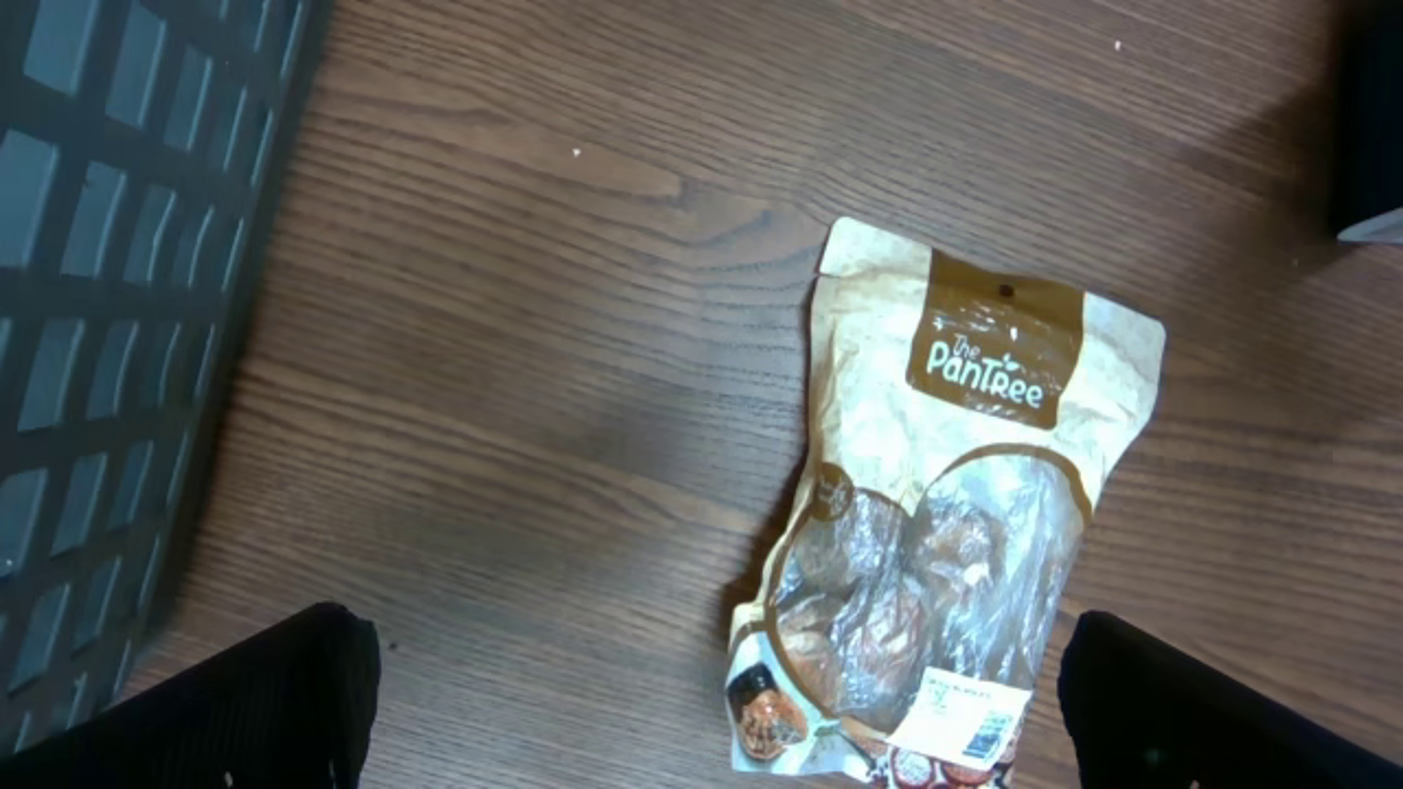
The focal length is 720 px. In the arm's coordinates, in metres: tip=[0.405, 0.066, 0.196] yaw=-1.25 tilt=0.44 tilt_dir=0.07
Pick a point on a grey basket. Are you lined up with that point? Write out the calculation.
Grey basket: pixel (154, 86)
Where the gripper would land: (643, 460)
Gap right in the picture ≈ -0.124 m
Gap up in the picture ≈ 0.106 m
Picture right, in the arm's axes = (cos(yaw), sin(yaw)) = (cos(-1.25), sin(-1.25)) = (0.315, -0.949)
Picture up, in the arm's axes = (-sin(yaw), cos(yaw)) = (0.949, 0.315)
Move = gap right × picture right + gap up × picture up = -0.124 × (0.315, -0.949) + 0.106 × (0.949, 0.315) = (0.062, 0.151) m
New position = tip + move = (0.405, 0.066) + (0.062, 0.151) = (0.467, 0.217) m
Length of the move = √(0.062² + 0.151²) = 0.163 m
Lined up (within 0.02 m)? 0.163 ≥ 0.02, so no
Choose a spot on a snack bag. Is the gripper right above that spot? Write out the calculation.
Snack bag: pixel (987, 371)
Where the gripper would land: (643, 460)
Gap right in the picture ≈ 0.138 m
Gap up in the picture ≈ 0.039 m
Picture right, in the arm's axes = (cos(yaw), sin(yaw)) = (cos(-1.25), sin(-1.25)) = (0.315, -0.949)
Picture up, in the arm's axes = (-sin(yaw), cos(yaw)) = (0.949, 0.315)
Move = gap right × picture right + gap up × picture up = 0.138 × (0.315, -0.949) + 0.039 × (0.949, 0.315) = (0.080, -0.119) m
New position = tip + move = (0.405, 0.066) + (0.080, -0.119) = (0.485, -0.053) m
Length of the move = √(0.080² + (-0.119)²) = 0.143 m
Lined up (within 0.02 m)? 0.143 ≥ 0.02, so no
